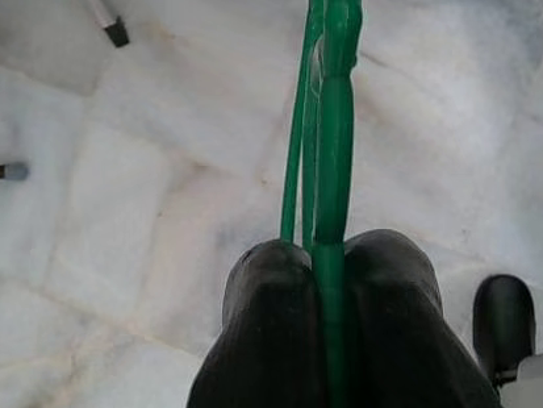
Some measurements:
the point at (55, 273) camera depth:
731 millimetres
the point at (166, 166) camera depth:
698 millimetres
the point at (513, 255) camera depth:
621 millimetres
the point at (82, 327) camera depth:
720 millimetres
